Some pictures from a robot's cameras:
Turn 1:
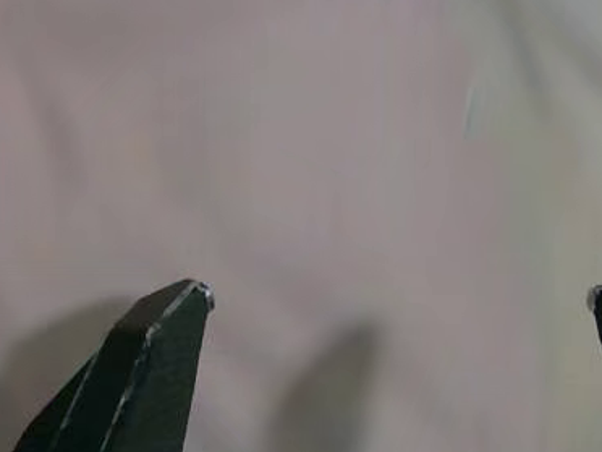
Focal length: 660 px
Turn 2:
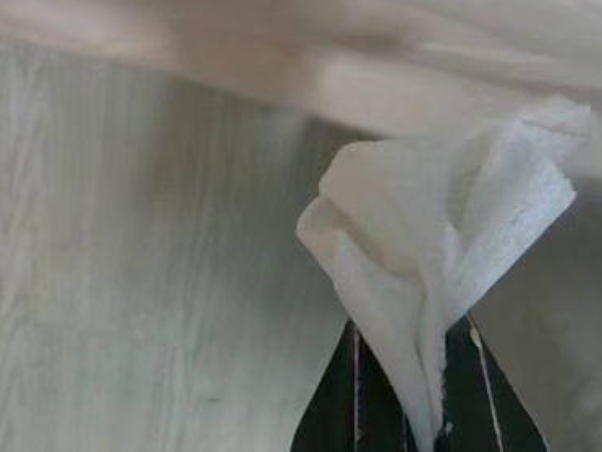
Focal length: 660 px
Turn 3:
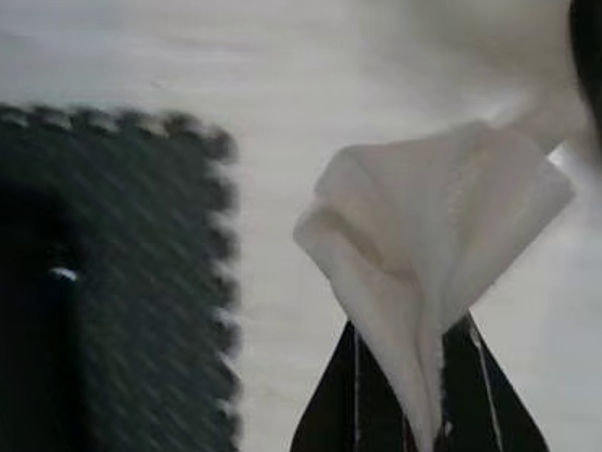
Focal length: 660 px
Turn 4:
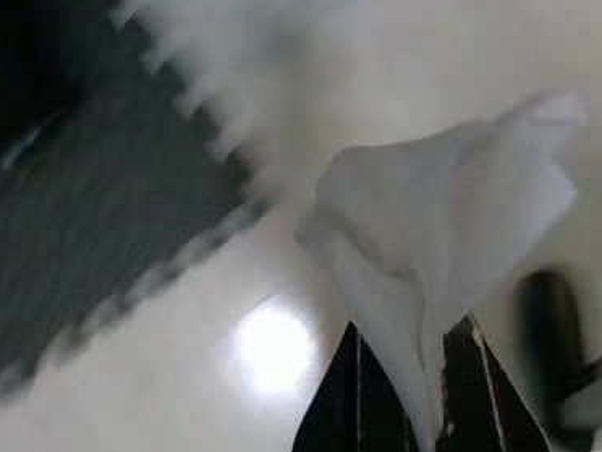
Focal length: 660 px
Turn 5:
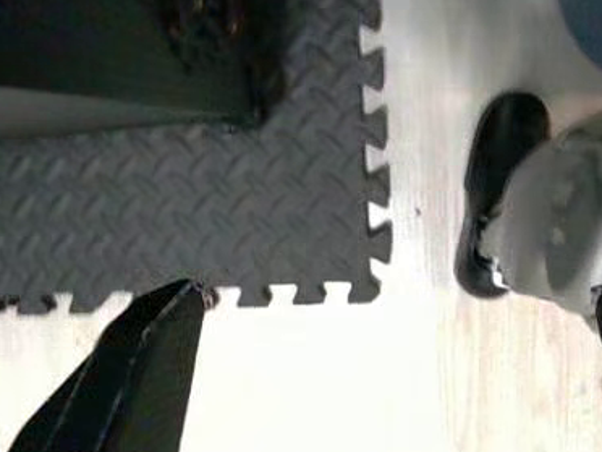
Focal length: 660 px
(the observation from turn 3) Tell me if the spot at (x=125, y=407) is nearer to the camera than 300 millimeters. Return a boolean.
False

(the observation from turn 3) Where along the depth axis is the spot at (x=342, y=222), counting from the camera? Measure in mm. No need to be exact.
Somewhere near 98 millimeters.

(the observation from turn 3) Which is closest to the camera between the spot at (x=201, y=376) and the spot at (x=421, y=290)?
The spot at (x=421, y=290) is closer to the camera.

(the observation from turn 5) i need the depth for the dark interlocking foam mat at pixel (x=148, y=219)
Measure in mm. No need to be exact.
Depth: 602 millimeters.

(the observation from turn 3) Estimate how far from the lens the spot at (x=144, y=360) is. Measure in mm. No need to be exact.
Around 739 millimeters.

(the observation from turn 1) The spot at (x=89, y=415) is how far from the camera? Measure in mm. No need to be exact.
Depth: 78 millimeters.

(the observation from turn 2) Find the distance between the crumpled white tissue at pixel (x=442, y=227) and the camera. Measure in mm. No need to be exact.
It's 90 millimeters away.

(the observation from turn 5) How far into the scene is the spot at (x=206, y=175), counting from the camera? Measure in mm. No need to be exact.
That's 586 millimeters.

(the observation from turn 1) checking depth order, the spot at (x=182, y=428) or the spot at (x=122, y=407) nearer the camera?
The spot at (x=122, y=407), it seems.

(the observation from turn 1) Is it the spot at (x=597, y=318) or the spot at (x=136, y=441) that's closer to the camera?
Going with the spot at (x=136, y=441).

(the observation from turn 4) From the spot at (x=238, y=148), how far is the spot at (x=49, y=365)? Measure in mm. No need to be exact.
About 279 millimeters, straight-line.

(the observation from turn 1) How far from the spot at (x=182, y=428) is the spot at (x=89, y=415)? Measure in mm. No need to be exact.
Estimated: 24 millimeters.

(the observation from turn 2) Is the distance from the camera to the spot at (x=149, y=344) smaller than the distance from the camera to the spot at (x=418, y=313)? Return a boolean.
False

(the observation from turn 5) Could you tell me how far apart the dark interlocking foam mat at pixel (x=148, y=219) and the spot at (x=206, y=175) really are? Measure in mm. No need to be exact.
It's about 67 millimeters.

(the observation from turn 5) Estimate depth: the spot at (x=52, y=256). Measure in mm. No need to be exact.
It's about 628 millimeters away.

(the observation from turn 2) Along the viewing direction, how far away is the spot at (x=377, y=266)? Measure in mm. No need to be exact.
Looks like 91 millimeters.

